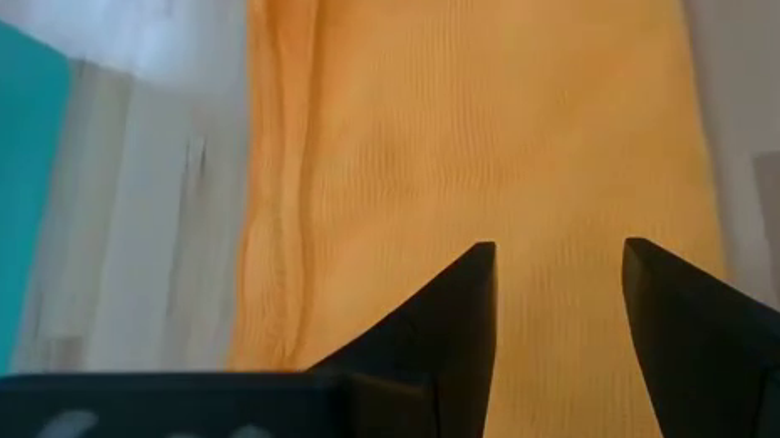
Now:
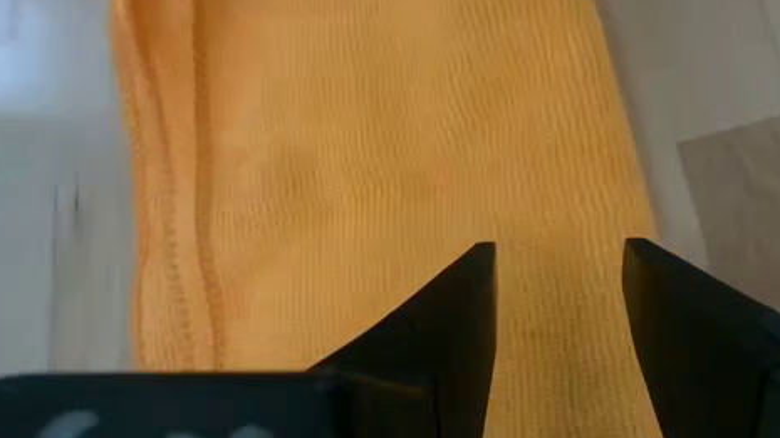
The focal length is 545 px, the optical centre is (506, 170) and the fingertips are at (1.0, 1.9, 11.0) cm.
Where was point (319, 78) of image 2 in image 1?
[419, 67]
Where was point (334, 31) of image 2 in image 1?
[437, 24]
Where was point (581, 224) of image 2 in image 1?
[648, 226]
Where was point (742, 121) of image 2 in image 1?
out of view
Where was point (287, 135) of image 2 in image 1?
[385, 117]
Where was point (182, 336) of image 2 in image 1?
[277, 293]
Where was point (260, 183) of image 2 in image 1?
[358, 159]
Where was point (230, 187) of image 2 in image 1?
[331, 159]
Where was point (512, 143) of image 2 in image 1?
[589, 141]
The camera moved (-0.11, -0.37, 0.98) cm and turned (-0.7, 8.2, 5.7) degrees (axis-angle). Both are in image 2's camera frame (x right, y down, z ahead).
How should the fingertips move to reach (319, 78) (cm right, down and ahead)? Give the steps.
Match in image 1: (419, 67)
Lens distortion: small
Without the rotation = (419, 67) rotated by (0.7, -8.2, -5.7) degrees = (326, 70)
Disparity in y = 70 − 78 = -8 px, too small to triangulate
Depth by eye ≈ 17.3 cm
Right of the camera = (x − centre x) × depth ÷ focal length = (319 − 506) × 17.3 ÷ 545 = -5.9 cm
Down from the camera = (y − centre y) × depth ÷ focal length = (78 − 170) × 17.3 ÷ 545 = -2.9 cm
Offset = (right, down, depth) − fingertips = (-5.9, -2.9, 17.3) − (1.0, 1.9, 11.0) = (-6.9, -4.8, 6.3) cm
If I closed now, would that point be between the fingertips? no
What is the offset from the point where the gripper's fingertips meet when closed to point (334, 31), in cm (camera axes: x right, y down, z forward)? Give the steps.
Match in image 1: (437, 24)
Lens distortion: small
Without the rotation = (437, 24) rotated by (0.7, -8.2, -5.7) degrees = (340, 24)
Disparity in y = 24 − 31 = -7 px, too small to triangulate
Depth by eye ≈ 17.7 cm
Right of the camera = (x − centre x) × depth ÷ focal length = (334 − 506) × 17.7 ÷ 545 = -5.6 cm
Down from the camera = (y − centre y) × depth ÷ focal length = (31 − 170) × 17.7 ÷ 545 = -4.5 cm
Offset = (right, down, depth) − fingertips = (-5.6, -4.5, 17.7) − (1.0, 1.9, 11.0) = (-6.6, -6.4, 6.7) cm
If I closed now, would that point be between the fingertips? no
